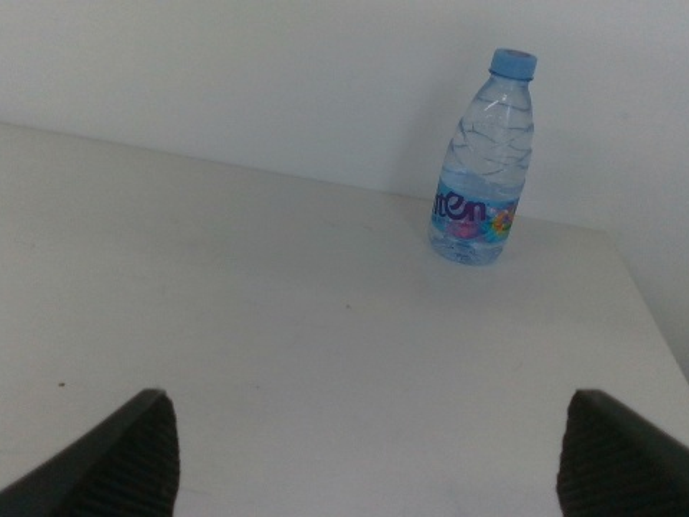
> What is the distance that the fingertips are from the bottle (millimeters)? A rough figure will do. Answer in JSON.
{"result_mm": 408}
